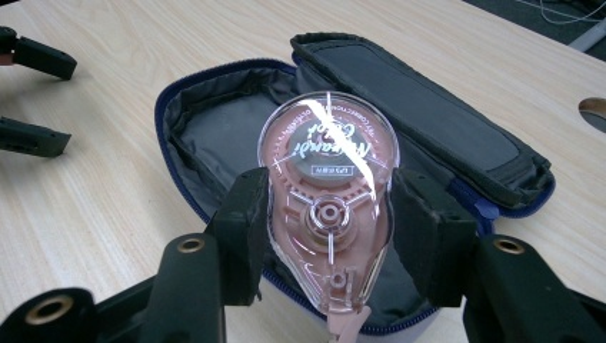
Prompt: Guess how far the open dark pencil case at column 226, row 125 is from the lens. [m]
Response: 0.246m.

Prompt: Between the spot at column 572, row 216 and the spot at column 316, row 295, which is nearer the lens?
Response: The spot at column 316, row 295.

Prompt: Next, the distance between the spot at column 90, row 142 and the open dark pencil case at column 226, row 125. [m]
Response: 0.112m.

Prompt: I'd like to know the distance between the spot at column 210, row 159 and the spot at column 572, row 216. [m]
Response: 0.260m.

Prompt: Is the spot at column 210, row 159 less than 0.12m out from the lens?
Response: Nope.

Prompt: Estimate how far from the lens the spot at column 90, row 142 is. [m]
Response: 0.249m.

